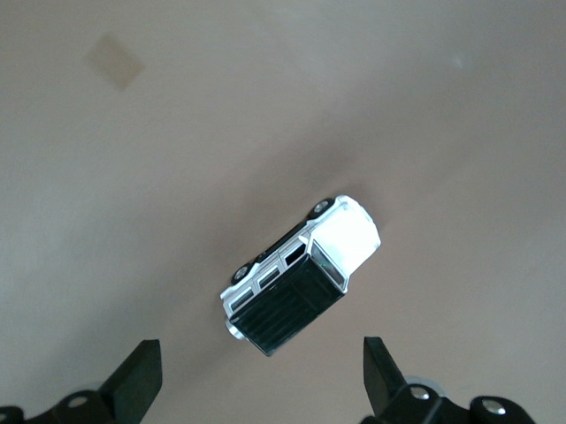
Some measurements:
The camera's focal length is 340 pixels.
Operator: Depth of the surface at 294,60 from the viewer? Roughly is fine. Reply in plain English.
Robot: The depth is 24 centimeters.
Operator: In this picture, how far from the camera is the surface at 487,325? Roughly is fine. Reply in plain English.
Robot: The camera is 32 centimeters from the surface at 487,325.
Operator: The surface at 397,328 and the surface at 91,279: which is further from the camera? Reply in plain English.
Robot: Looks like the surface at 397,328.
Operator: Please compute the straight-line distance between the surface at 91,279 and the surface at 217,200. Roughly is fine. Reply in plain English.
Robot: Close to 11 centimeters.
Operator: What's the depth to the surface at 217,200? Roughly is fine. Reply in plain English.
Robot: 26 centimeters or so.
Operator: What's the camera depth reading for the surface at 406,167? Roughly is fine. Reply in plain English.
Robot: I'd say 27 centimeters.
